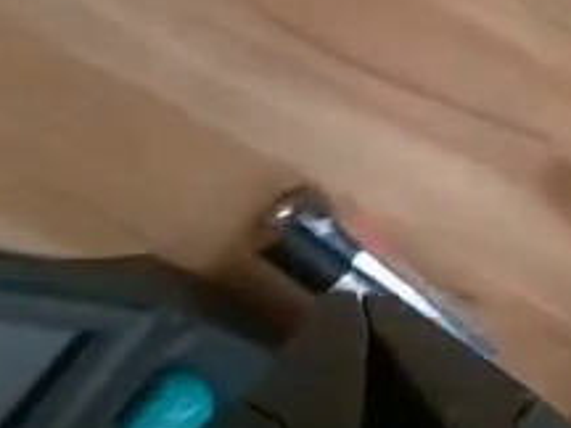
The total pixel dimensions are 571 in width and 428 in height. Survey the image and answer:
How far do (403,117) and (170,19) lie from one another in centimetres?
4.2

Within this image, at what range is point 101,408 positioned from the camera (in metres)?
0.128

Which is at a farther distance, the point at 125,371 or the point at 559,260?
the point at 559,260

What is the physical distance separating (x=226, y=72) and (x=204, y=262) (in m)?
0.035

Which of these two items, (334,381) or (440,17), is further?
(440,17)

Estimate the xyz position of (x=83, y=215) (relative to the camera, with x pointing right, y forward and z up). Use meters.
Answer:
(-0.035, 0.148, 0.000)

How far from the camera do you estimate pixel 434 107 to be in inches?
5.72

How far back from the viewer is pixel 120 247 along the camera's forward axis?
151mm

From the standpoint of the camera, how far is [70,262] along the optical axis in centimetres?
13.3

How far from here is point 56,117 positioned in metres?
0.140

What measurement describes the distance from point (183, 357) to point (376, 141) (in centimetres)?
4.9

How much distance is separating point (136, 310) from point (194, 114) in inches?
1.37

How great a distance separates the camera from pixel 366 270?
0.151m

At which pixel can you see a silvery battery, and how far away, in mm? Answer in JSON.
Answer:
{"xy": [297, 225], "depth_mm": 148}

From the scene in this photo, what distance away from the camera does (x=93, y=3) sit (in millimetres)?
132

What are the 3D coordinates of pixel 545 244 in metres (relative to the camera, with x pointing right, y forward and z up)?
(0.048, 0.160, -0.006)

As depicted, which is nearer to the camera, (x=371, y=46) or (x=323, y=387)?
(x=323, y=387)

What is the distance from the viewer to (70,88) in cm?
13.8
